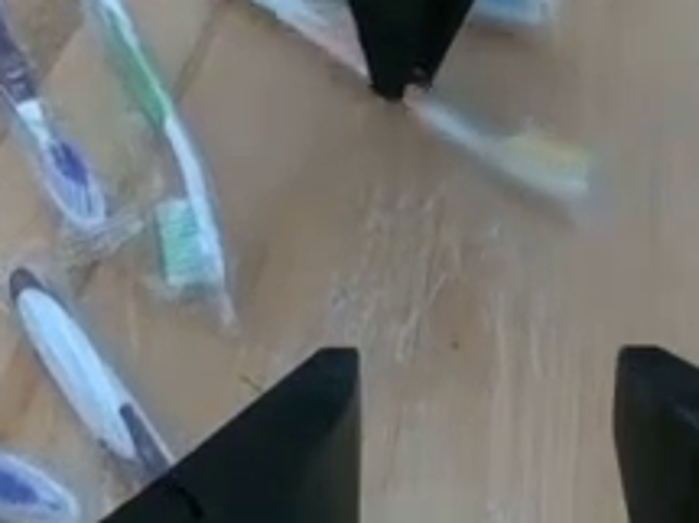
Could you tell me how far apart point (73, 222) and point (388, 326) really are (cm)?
9.8 centimetres
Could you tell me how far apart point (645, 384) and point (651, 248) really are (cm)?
23.9 centimetres
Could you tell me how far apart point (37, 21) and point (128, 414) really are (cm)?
17.9 centimetres
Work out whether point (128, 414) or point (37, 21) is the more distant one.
point (37, 21)
